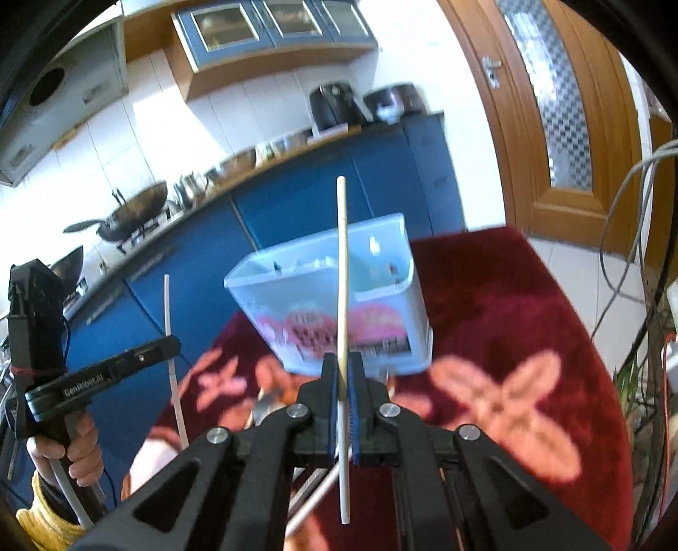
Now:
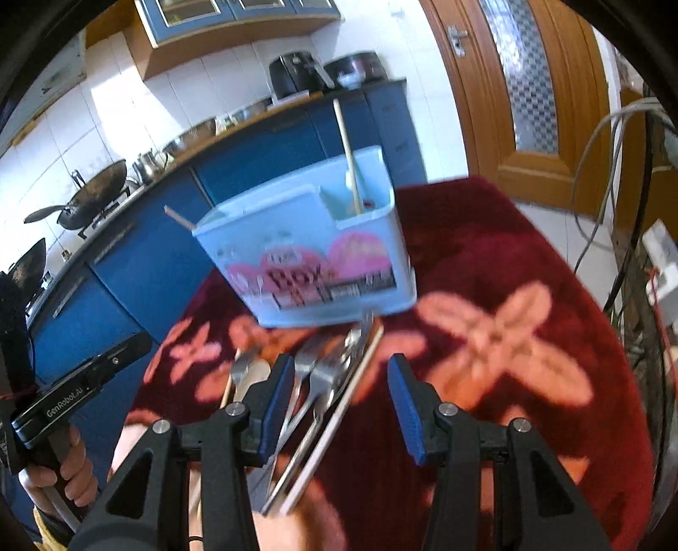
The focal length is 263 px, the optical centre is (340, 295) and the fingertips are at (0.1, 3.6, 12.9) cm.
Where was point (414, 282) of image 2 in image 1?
[430, 344]
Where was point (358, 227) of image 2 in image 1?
[377, 300]
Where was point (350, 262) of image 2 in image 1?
[368, 329]
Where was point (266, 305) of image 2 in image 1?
[290, 354]
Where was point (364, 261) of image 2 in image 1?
[381, 329]
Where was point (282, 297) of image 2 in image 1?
[305, 350]
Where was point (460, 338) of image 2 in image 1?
[464, 405]
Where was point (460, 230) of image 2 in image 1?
[483, 289]
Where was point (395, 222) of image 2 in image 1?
[413, 296]
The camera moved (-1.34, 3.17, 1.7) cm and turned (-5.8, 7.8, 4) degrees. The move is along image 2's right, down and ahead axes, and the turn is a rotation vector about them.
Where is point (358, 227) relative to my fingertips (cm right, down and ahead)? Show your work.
In image 1: (377, 300)
Lens distortion: small
Without the rotation = (377, 300) rotated by (5.8, -7.8, -4) degrees = (340, 272)
Shift in y = 272 − 227 = 45 px
Pixels from centre = 272 − 295 = -23 px
Depth = (focal length × move down − pixels from centre × move ahead) / shift = (263 × 3.17 − (-23) × 1.7) / 45 = (833.71 − (-39.1)) / 45 = 872.81 / 45 = 19.4 cm
Right of the camera ≈ 1.4 cm
Down from the camera ≈ -5.2 cm
From the fingertips = (right, down, depth) − fingertips = (1.4, -5.2, 19.4) − (0.1, 3.6, 12.9) = (1.3, -8.8, 6.5) cm
Between the fingers? no
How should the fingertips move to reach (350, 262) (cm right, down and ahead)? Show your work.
In image 1: (368, 329)
Lens distortion: small
Without the rotation = (368, 329) rotated by (5.8, -7.8, -4) degrees = (333, 301)
Shift in y = 301 − 262 = 39 px
Pixels from centre = 301 − 295 = 6 px
Depth = (focal length × move down − pixels from centre × move ahead) / shift = (263 × 3.17 − 6 × 1.7) / 39 = (833.71 − 10.2) / 39 = 823.51 / 39 = 21.1 cm
Right of the camera = (x − centre x) × depth / focal length = (350 − 340) × 21.1 / 263 = 0.8 cm
Down from the camera = (y − centre y) × depth / focal length = (262 − 295) × 21.1 / 263 = -2.6 cm
From the fingertips = (right, down, depth) − fingertips = (0.8, -2.6, 21.1) − (0.1, 3.6, 12.9) = (0.7, -6.2, 8.2) cm
Between the fingers? no
